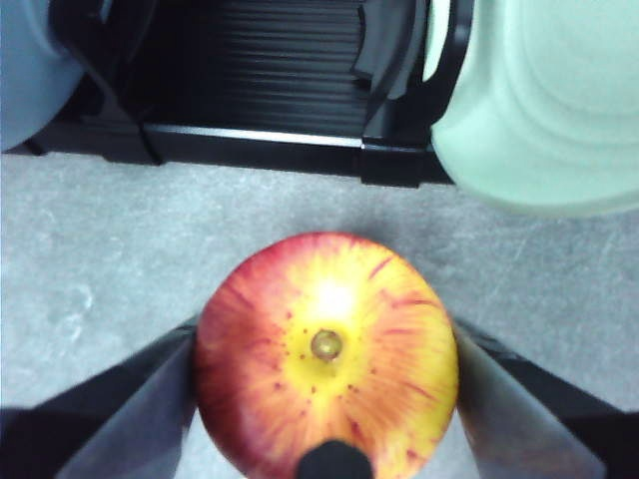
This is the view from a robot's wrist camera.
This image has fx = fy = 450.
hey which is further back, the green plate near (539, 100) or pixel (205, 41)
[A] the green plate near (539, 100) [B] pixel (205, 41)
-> B
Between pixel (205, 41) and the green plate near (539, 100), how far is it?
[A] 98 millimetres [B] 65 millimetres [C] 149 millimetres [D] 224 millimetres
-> C
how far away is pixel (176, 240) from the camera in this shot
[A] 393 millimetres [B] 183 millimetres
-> B
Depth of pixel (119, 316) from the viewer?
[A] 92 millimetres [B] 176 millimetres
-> B
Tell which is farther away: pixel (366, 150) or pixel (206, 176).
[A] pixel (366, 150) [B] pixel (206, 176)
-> B
